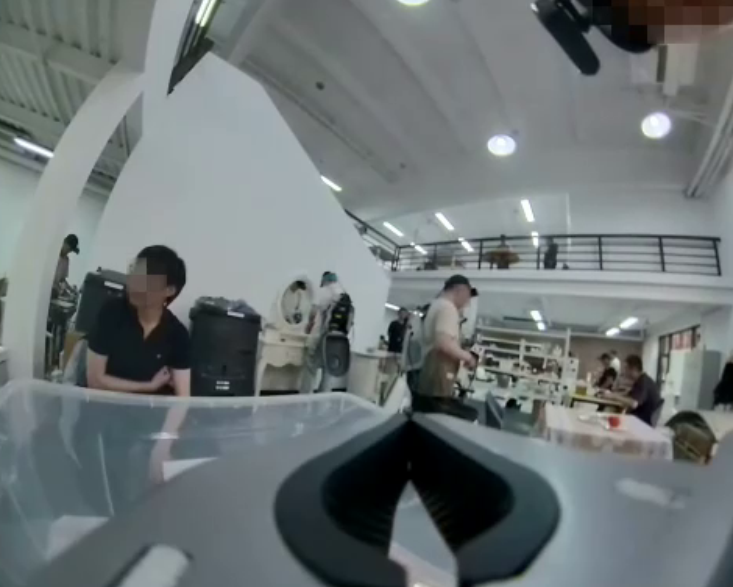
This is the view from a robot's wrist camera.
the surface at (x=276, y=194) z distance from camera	2723 mm
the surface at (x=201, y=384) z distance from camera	1576 mm
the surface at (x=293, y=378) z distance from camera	2637 mm
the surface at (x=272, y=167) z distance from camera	2635 mm
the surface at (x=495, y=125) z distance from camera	4319 mm
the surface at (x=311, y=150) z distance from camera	6491 mm
